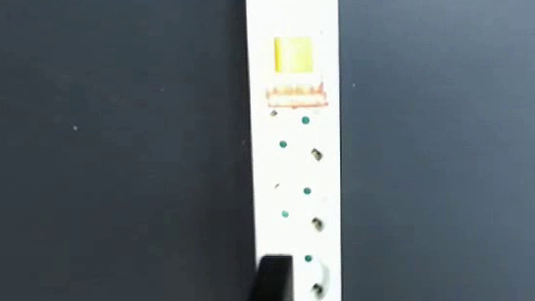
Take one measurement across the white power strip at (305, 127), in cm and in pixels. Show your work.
Physical size: about 5.2 cm
Edges: (250, 129), (340, 127)
Apparent size = sqrt((340 - 250)^2 + (129 - 127)^2) = 90 px
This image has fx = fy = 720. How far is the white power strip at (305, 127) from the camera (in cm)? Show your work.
Depth = focal length * physical size / apparent size = 720 * 5.2 / 90 = 41.6 cm
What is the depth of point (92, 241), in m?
0.444
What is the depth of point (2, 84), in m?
0.413
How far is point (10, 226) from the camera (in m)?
0.435
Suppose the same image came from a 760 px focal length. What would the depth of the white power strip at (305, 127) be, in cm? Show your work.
Depth = focal length * physical size / apparent size = 760 * 5.2 / 90 = 43.9 cm
